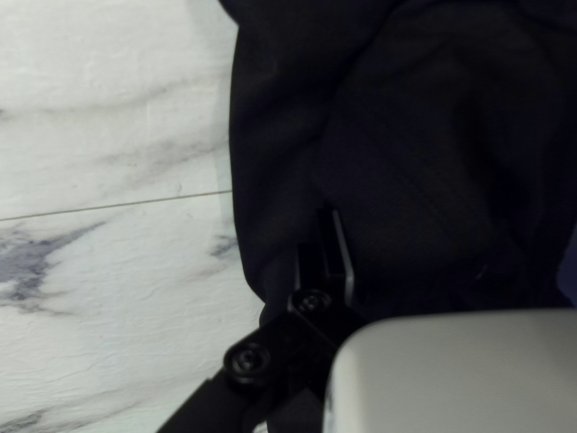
the point at x=263, y=280 camera range: 18 centimetres
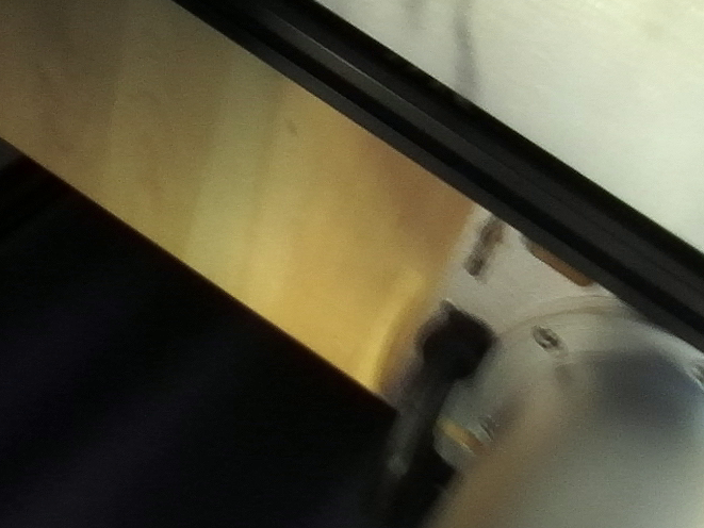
the point at x=218, y=341 camera range: 78 centimetres
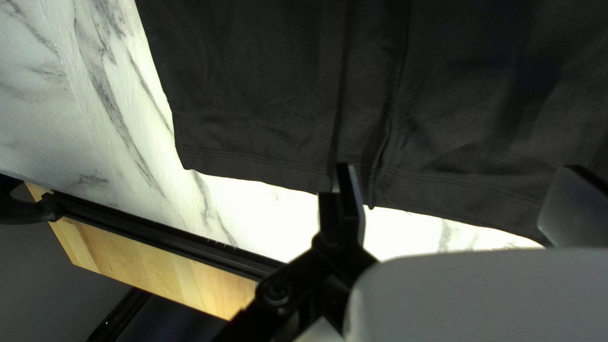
the point at x=520, y=239 camera range: 21 centimetres
